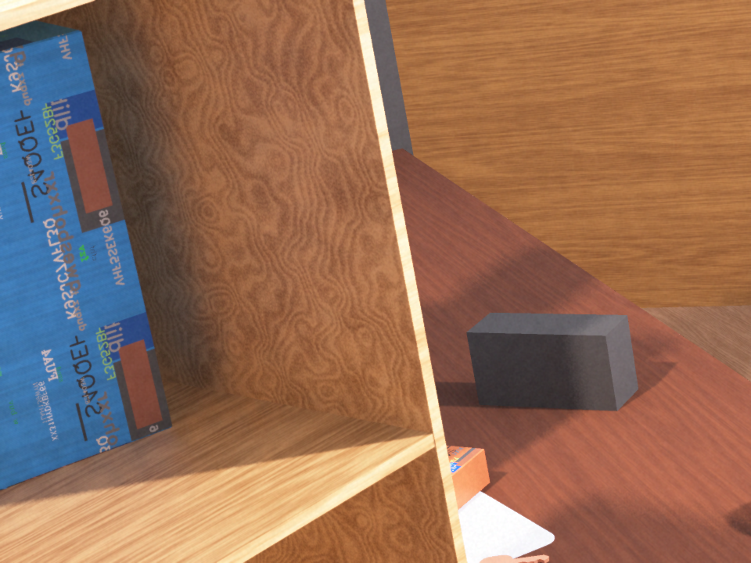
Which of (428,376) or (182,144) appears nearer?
(428,376)

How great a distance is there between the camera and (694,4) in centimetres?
415.3

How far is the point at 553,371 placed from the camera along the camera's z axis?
1.508m

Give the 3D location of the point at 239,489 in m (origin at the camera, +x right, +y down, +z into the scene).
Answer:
(-0.059, 0.091, 0.862)

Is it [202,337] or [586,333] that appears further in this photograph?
[586,333]

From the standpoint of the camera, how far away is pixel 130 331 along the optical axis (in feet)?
3.041

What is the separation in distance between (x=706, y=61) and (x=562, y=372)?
109.89 inches

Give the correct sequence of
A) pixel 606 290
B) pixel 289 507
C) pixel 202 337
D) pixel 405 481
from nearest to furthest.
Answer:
pixel 289 507 < pixel 405 481 < pixel 202 337 < pixel 606 290

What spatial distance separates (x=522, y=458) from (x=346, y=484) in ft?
1.993

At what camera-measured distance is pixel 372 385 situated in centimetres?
90.0

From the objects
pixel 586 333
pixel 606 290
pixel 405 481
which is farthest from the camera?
pixel 606 290

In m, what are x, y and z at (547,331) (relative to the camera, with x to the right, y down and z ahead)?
(0.131, 0.038, 1.505)

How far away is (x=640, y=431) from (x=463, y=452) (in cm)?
14.1

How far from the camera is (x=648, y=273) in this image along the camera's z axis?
4.416 m

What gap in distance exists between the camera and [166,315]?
39.01 inches

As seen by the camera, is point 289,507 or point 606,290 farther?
point 606,290

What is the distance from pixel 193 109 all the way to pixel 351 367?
14.1 centimetres

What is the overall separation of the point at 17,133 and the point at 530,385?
71.4cm

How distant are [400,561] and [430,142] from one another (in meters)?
3.617

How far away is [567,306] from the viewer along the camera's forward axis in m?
1.731

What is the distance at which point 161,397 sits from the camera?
94.1cm

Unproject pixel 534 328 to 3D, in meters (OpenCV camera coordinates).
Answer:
(0.122, 0.036, 1.515)

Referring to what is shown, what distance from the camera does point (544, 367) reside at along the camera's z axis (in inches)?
59.47
